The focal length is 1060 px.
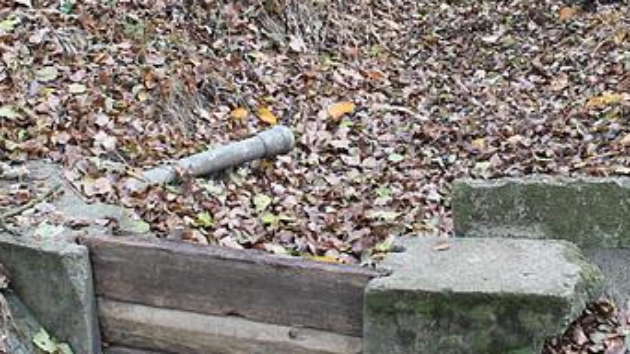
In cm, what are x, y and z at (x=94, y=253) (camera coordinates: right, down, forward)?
(-103, 36, 515)

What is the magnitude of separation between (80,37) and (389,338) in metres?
3.67

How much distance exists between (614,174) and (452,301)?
2517 millimetres

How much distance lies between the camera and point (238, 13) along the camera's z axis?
8513 millimetres

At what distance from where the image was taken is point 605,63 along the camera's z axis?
816cm

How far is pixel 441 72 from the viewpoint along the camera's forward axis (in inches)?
348

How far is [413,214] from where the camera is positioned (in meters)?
6.30

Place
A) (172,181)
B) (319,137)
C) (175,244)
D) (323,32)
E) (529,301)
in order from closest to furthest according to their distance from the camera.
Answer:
(529,301)
(175,244)
(172,181)
(319,137)
(323,32)

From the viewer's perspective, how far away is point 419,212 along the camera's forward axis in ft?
20.8

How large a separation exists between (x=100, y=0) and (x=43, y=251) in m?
3.24

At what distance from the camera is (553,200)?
5257mm

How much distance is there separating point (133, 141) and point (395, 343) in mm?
2605

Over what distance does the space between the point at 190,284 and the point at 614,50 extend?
465cm

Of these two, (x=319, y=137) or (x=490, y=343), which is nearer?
(x=490, y=343)

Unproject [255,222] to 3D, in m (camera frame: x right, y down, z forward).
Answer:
(-0.33, 0.25, 6.10)

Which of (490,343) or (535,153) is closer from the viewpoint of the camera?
(490,343)

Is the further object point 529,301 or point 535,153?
point 535,153

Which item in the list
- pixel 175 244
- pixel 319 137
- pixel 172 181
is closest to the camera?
pixel 175 244

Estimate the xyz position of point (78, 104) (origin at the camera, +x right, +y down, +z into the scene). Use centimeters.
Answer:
(-143, -45, 658)

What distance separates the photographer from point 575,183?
5208 mm

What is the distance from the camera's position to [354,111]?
7.96m

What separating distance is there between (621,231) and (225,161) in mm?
2553

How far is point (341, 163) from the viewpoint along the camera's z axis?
23.5 feet
